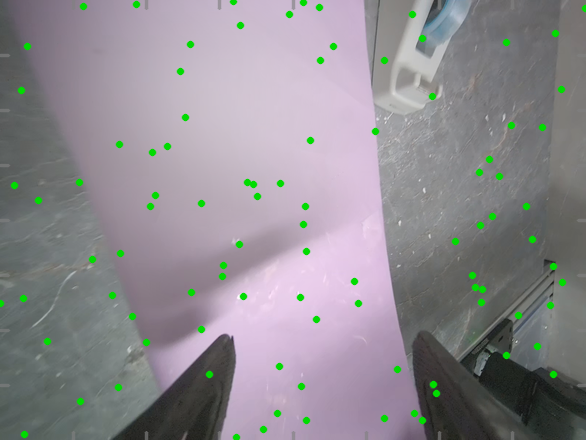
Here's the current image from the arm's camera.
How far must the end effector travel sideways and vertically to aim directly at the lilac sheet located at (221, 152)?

4.0 centimetres to the left, then 6.2 centimetres up

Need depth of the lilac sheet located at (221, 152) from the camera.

9.9 centimetres

